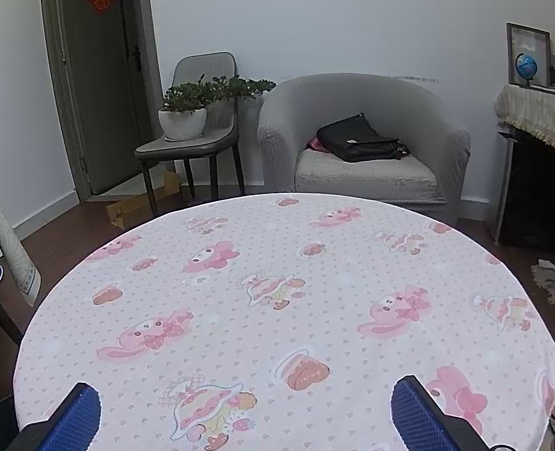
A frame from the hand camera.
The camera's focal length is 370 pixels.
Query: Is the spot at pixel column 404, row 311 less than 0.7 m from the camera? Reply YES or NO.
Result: YES.
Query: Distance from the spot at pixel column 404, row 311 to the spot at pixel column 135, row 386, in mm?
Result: It's about 218 mm.
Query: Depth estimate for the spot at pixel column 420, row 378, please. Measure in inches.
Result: About 8.5 in.
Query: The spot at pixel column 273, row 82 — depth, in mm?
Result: Its depth is about 1582 mm.
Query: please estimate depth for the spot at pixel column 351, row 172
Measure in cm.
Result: Around 118.5 cm.
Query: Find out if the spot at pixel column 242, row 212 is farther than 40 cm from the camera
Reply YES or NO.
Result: YES.
